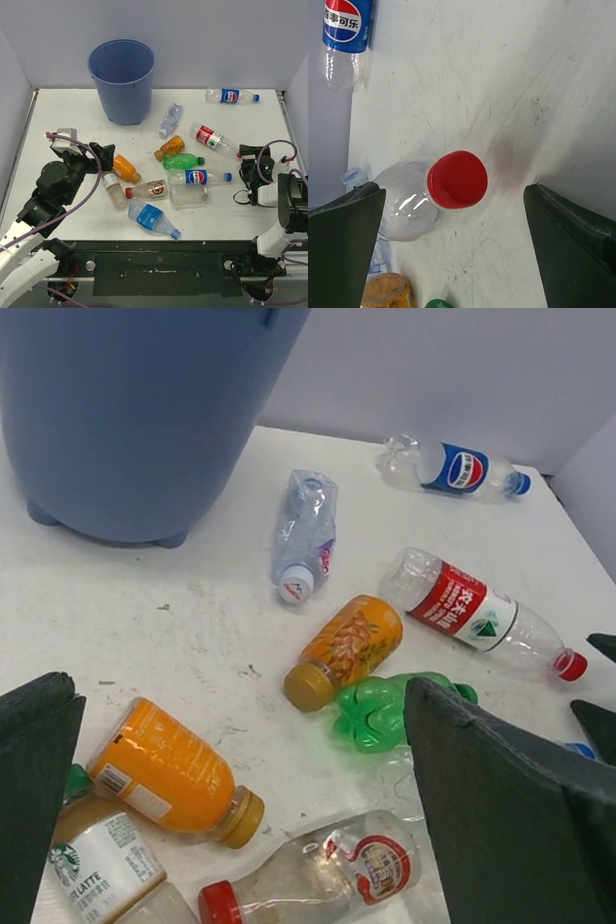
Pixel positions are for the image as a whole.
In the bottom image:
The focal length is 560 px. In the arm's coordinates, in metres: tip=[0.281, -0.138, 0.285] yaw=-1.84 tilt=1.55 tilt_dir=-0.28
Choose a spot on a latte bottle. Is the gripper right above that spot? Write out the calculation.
Latte bottle: pixel (103, 861)
Going straight down, the gripper lands at: (113, 876)
Error right in the picture ≈ -0.007 m
Error up in the picture ≈ 0.007 m
Picture right, in the arm's axes = (cos(yaw), sin(yaw)) = (cos(-1.84), sin(-1.84)) = (-0.266, -0.964)
Picture up, in the arm's axes = (-sin(yaw), cos(yaw)) = (0.964, -0.266)
Move = error right × picture right + error up × picture up = -0.007 × (-0.266, -0.964) + 0.007 × (0.964, -0.266) = (0.009, 0.005) m
Target = tip + move = (0.281, -0.138) + (0.009, 0.005) = (0.290, -0.133) m
Distance to move = √(0.009² + 0.005²) = 0.010 m
Lined up (within 0.02 m)? 0.010 < 0.02, so yes
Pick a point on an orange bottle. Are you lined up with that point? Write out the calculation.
Orange bottle: pixel (167, 771)
Going straight down, the gripper lands at: (113, 876)
Error right in the picture ≈ 0.022 m
Error up in the picture ≈ 0.063 m
Picture right, in the arm's axes = (cos(yaw), sin(yaw)) = (cos(-1.84), sin(-1.84)) = (-0.266, -0.964)
Picture up, in the arm's axes = (-sin(yaw), cos(yaw)) = (0.964, -0.266)
Move = error right × picture right + error up × picture up = 0.022 × (-0.266, -0.964) + 0.063 × (0.964, -0.266) = (0.055, -0.038) m
Target = tip + move = (0.281, -0.138) + (0.055, -0.038) = (0.336, -0.176) m
Distance to move = √(0.055² + (-0.038)²) = 0.067 m
Lined up (within 0.02 m)? 0.067 ≥ 0.02, so no
